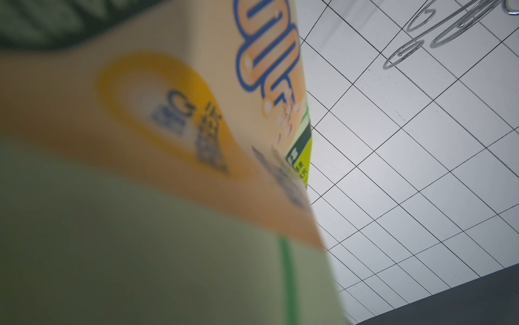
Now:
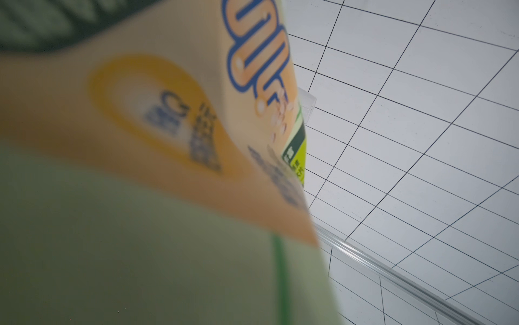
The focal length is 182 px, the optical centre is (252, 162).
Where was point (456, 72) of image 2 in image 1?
[366, 129]
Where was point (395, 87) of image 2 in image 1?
[326, 126]
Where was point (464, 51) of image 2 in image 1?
[373, 116]
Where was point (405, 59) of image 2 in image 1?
[338, 106]
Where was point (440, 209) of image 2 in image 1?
[337, 229]
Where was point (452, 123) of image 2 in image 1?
[356, 166]
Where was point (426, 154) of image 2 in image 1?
[336, 185]
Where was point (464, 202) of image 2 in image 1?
[352, 226]
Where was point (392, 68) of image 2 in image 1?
[328, 110]
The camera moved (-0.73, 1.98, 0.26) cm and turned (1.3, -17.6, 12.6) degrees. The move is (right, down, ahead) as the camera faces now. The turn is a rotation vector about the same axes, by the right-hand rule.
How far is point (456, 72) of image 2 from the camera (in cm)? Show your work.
In image 1: (366, 129)
Lens distortion: small, but non-square pixels can throw off triangulation
Depth ~ 36.4 cm
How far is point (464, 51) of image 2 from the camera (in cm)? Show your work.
In image 1: (373, 116)
Lens distortion: small, but non-square pixels can throw off triangulation
Depth ~ 34.9 cm
